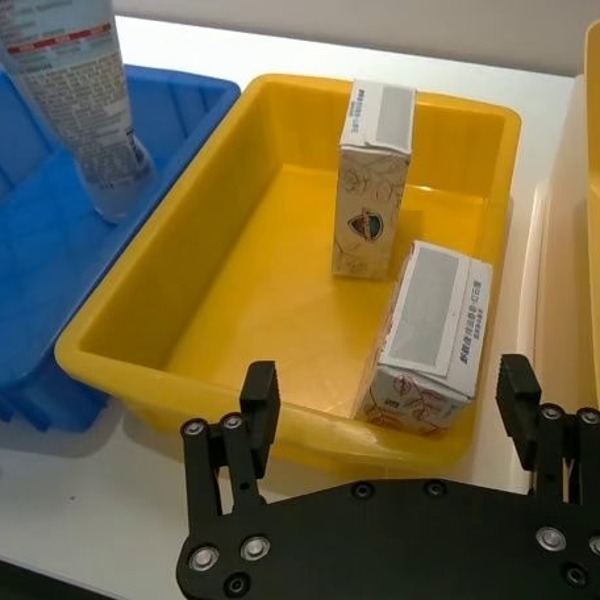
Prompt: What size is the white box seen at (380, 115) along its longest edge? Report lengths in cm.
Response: 10.4

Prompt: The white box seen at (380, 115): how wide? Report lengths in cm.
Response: 3.3

